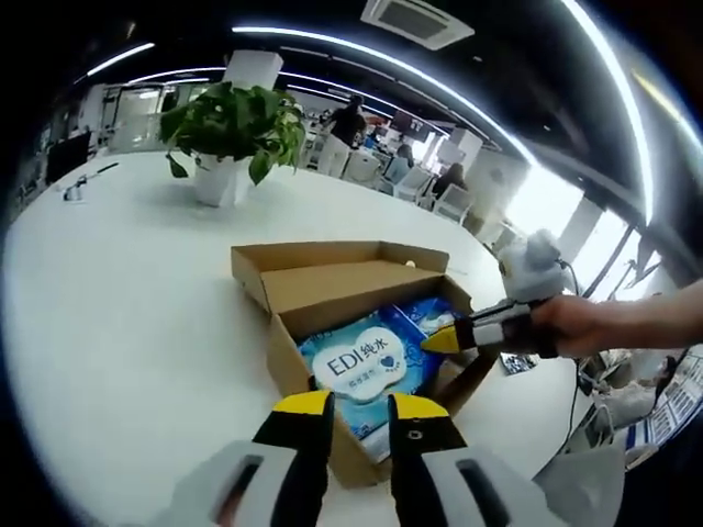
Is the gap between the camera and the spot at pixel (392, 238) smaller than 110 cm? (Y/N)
Y.

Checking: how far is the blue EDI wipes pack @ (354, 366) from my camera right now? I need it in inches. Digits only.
8.9

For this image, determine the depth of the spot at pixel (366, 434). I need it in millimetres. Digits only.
183

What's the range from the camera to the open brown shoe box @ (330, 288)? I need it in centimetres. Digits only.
25.5

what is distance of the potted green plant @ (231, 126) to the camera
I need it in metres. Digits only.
0.295

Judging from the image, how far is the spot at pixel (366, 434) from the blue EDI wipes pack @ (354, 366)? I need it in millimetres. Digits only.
71

